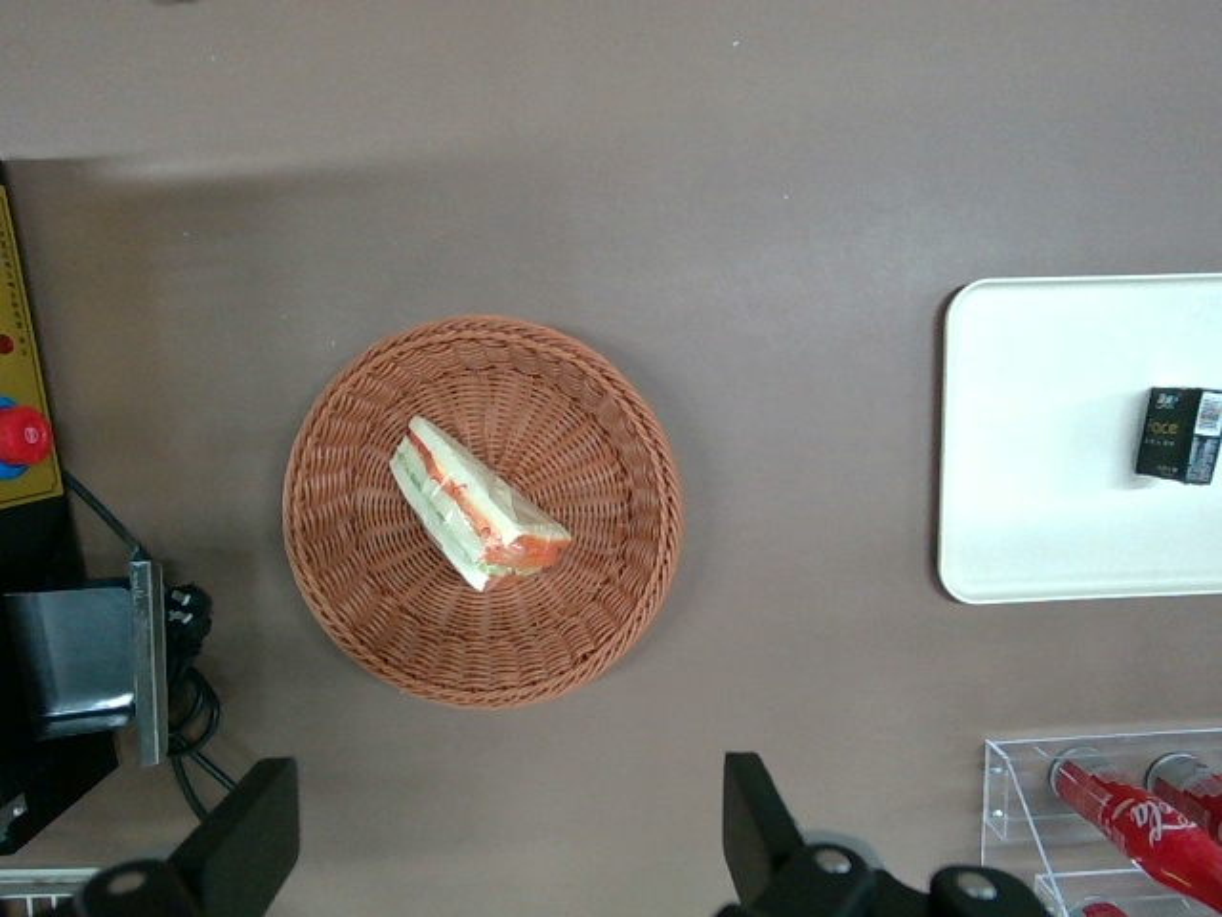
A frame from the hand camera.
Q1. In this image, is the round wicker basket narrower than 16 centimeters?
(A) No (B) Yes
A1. A

